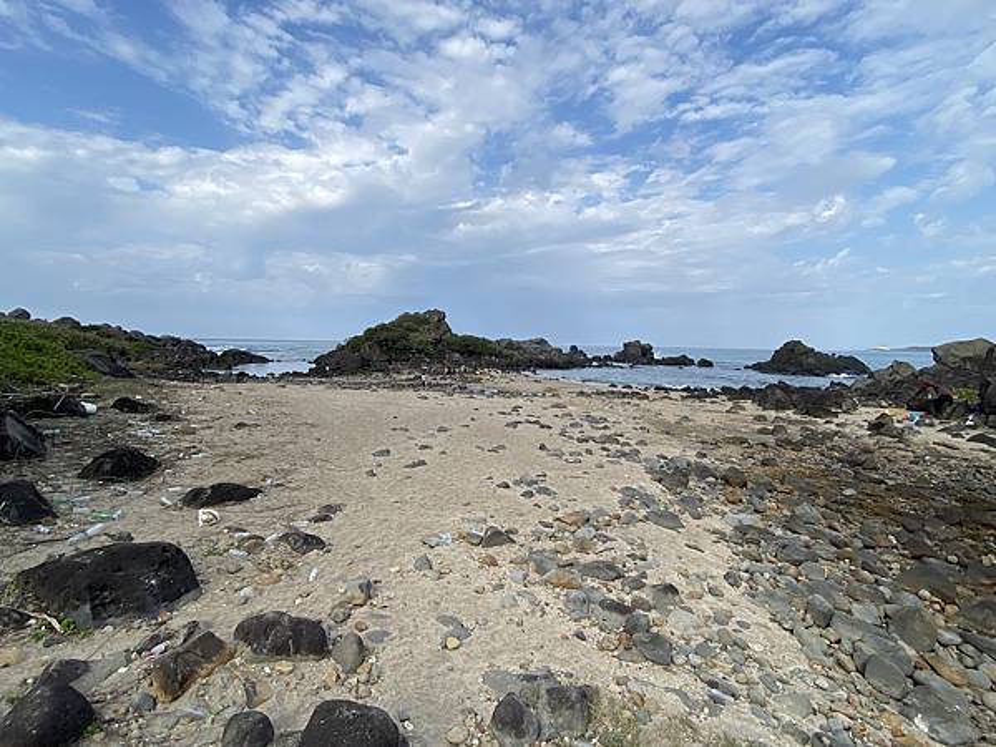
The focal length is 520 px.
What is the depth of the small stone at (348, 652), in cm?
407.0
